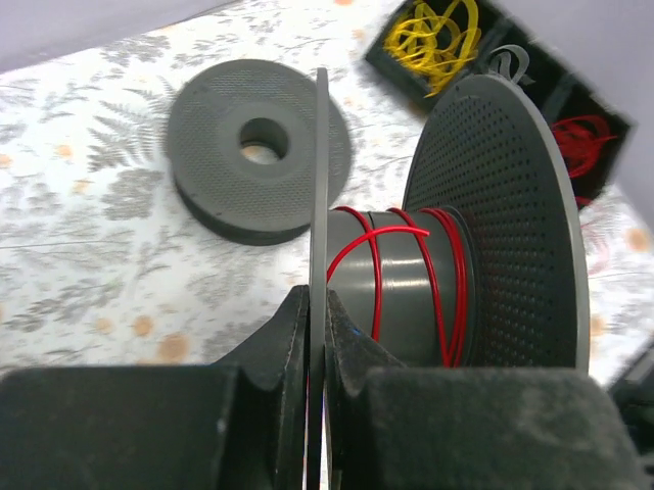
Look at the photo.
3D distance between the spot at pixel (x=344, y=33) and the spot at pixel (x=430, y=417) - 63 cm
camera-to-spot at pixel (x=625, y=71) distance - 59 cm
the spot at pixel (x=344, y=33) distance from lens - 57 cm
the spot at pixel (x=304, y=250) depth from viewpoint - 48 cm
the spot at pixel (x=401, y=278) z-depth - 16 cm
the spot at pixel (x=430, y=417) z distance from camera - 3 cm
